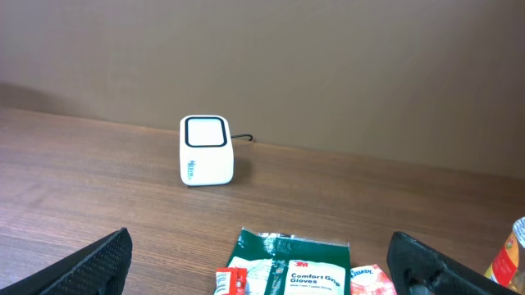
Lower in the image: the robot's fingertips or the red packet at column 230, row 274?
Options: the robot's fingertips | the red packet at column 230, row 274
the red packet at column 230, row 274
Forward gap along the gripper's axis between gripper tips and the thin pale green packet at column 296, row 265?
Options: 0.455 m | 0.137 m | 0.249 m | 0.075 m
0.137 m
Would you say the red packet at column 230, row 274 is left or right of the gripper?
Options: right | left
left
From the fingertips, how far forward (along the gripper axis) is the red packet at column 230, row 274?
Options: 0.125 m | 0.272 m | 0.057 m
0.125 m
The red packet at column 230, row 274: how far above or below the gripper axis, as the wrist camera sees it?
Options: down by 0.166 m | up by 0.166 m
down by 0.166 m
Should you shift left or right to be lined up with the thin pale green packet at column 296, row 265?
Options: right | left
right
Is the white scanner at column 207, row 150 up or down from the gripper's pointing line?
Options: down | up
down
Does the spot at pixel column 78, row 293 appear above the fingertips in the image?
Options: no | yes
no
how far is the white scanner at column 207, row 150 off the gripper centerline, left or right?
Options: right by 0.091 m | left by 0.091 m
left by 0.091 m
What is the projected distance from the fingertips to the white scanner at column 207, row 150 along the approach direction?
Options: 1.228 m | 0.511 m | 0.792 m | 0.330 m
0.330 m
